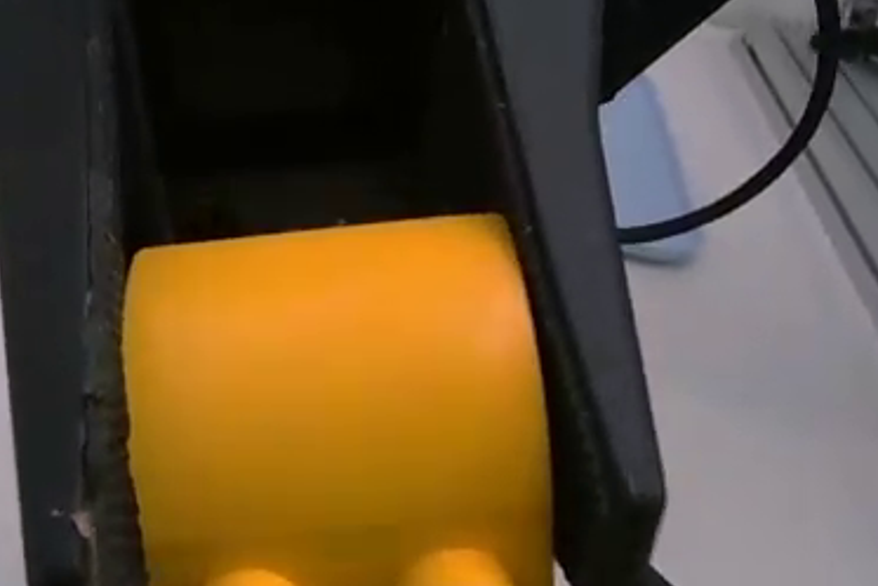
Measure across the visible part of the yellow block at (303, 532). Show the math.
Actual size ≈ 2.9 cm
Endpoints: (146, 547), (550, 510)
Size in the image = √((550 - 146)² + (547 - 510)²) = 406 px
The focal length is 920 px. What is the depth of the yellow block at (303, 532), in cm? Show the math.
Distance from the camera = focal length × actual size / size in the image = 920 × 2.9 / 406 = 6.6 cm
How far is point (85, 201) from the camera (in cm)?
6.9
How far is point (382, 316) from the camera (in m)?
0.069
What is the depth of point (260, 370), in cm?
6.6
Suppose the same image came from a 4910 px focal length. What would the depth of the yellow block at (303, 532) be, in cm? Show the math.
Distance from the camera = focal length × actual size / size in the image = 4910 × 2.9 / 406 = 35.1 cm
